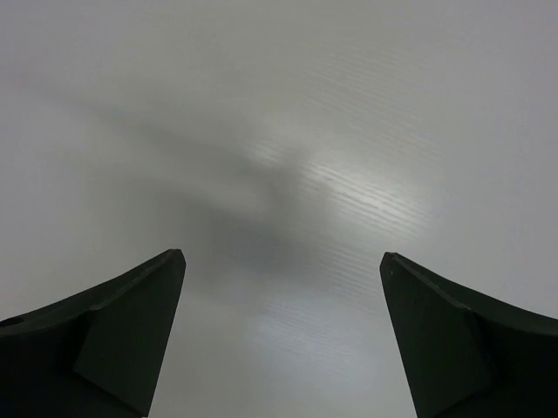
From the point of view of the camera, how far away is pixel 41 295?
0.913 ft

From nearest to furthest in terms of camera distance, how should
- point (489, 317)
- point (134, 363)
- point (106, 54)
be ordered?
1. point (489, 317)
2. point (134, 363)
3. point (106, 54)

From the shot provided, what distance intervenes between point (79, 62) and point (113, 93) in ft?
0.112

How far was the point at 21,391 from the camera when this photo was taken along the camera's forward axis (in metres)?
0.061

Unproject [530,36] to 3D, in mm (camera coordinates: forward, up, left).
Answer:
(256, 134, -185)

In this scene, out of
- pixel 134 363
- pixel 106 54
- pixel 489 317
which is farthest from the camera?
pixel 106 54

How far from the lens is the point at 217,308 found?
0.919 feet

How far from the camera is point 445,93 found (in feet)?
0.857

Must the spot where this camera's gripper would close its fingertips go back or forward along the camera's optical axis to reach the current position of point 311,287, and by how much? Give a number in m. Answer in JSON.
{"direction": "forward", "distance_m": 0.130}

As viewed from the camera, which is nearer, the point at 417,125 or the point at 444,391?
the point at 444,391

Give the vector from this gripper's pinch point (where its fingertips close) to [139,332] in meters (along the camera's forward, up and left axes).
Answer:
(-0.040, -0.017, 0.044)

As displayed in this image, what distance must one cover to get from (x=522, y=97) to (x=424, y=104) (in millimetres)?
76

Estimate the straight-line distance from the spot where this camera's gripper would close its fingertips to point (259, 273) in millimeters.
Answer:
132

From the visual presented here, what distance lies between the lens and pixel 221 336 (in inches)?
11.13

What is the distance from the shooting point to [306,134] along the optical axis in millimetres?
265

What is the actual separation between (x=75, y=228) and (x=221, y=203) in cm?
12.0

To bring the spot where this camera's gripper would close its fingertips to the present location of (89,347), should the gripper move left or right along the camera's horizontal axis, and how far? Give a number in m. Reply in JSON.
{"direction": "left", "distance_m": 0.044}

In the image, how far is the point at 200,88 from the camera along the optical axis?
261mm

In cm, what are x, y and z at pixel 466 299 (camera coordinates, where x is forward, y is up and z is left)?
(9.2, -2.3, -4.9)

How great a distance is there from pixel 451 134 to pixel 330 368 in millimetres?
213

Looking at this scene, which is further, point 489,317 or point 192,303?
point 192,303

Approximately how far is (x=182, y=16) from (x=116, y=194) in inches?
5.74

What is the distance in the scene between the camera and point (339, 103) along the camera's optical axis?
26.2 cm

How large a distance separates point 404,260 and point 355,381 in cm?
20.1

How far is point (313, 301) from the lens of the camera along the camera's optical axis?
0.918 feet

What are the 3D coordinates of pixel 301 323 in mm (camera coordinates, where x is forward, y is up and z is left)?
(282, -91, -13)
